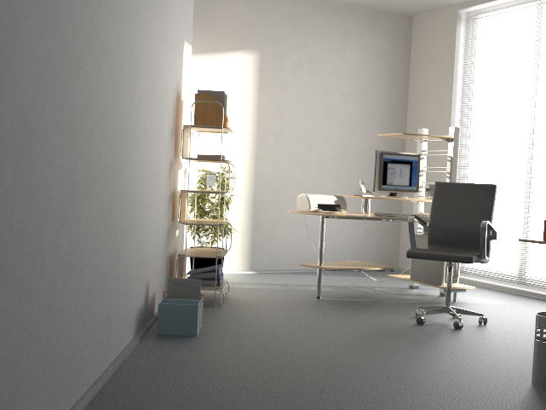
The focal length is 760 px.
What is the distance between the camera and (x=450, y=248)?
18.8 feet

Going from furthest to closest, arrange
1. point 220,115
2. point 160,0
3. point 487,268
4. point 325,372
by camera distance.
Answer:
point 487,268 → point 220,115 → point 160,0 → point 325,372

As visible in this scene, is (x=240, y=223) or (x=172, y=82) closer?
(x=172, y=82)

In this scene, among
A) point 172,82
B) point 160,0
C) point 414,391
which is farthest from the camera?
point 172,82

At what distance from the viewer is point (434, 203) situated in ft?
19.1

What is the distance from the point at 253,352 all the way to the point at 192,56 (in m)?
4.10

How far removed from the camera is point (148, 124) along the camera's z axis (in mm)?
4676

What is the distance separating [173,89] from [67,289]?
9.77ft

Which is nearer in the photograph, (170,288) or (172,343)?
(172,343)

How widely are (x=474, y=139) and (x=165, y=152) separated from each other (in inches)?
156

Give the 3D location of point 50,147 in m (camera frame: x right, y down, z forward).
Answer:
(-0.76, -0.20, 2.67)

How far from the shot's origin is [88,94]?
10.4 feet

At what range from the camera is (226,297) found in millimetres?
6329

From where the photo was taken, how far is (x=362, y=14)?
8.51 m

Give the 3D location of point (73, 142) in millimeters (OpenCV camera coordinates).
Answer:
(-763, -238, 2972)

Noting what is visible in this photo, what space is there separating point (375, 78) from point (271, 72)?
4.37ft

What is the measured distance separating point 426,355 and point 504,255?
3533 mm

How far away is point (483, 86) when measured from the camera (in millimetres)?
7805

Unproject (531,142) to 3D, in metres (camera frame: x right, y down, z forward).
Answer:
(2.50, -0.60, 7.18)

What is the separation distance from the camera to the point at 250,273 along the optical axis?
26.3 feet

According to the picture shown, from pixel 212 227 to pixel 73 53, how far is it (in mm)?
4353

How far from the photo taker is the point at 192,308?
472 cm

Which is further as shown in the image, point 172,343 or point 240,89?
point 240,89
